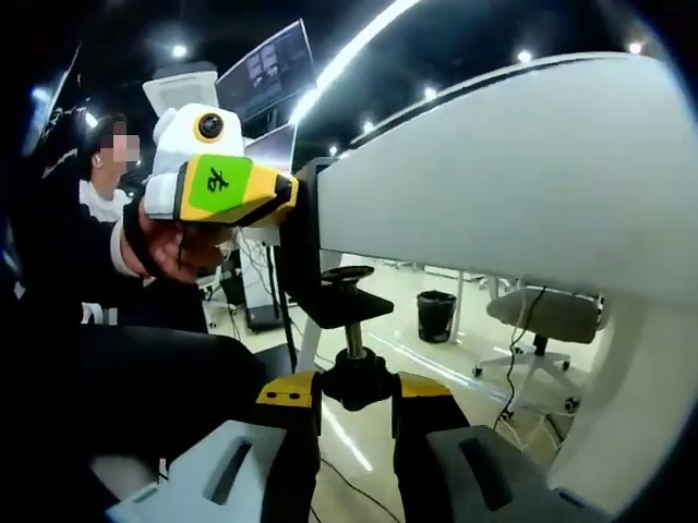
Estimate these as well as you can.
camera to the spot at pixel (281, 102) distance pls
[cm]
72.7 cm
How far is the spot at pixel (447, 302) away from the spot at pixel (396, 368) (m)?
0.509 m
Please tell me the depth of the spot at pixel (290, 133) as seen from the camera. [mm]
770 mm
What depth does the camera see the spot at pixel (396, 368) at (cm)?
111.4 cm
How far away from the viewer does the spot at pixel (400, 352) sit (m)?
1.291 m
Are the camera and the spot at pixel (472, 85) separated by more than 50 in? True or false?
true
